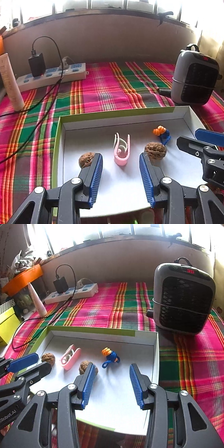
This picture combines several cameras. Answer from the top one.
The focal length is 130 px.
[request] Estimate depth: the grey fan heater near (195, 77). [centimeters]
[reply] 22 centimeters
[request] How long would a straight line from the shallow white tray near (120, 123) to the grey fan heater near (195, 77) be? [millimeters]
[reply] 185 millimeters
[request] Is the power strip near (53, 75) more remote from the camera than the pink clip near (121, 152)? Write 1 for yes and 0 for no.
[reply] 1
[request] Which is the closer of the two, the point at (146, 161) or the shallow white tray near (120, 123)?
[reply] the point at (146, 161)
